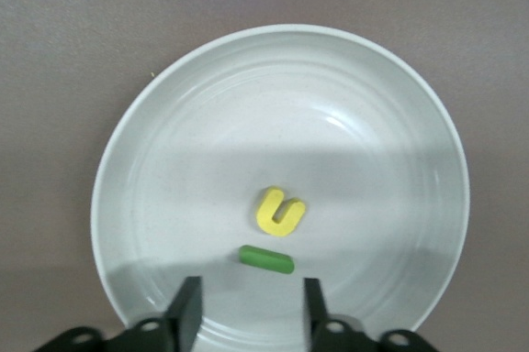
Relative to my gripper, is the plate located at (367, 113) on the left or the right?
right
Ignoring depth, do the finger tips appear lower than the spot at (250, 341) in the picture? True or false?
false
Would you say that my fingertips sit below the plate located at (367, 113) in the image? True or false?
true
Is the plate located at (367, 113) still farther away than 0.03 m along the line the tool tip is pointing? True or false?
true
